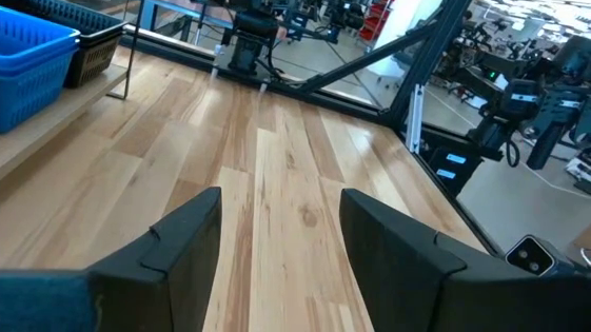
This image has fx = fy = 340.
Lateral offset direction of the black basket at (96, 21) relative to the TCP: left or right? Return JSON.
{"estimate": "left"}
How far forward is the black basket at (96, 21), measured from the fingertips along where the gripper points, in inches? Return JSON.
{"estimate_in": 14.3}
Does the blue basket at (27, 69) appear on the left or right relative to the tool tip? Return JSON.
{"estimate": "left"}
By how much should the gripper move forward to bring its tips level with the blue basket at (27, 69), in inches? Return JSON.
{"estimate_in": 6.6}
